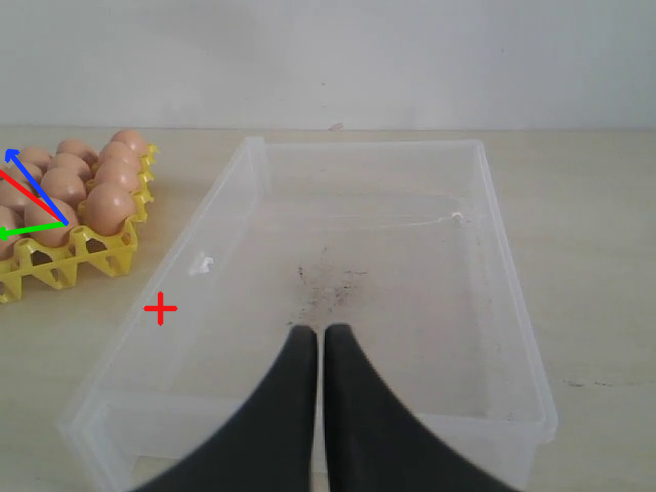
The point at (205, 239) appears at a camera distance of 42.9cm.
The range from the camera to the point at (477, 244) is 45.1cm.
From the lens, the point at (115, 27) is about 71.3cm away.
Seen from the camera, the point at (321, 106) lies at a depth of 69.1cm.
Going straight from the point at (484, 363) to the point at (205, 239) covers 24.1cm.
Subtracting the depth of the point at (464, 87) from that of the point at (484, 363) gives -28.4cm.
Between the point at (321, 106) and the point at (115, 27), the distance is 31.0cm.
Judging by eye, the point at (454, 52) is 60.1cm from the camera.
